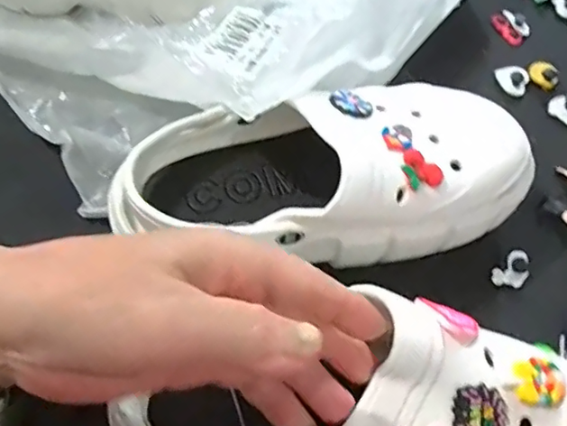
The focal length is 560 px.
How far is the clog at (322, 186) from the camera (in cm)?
33.9
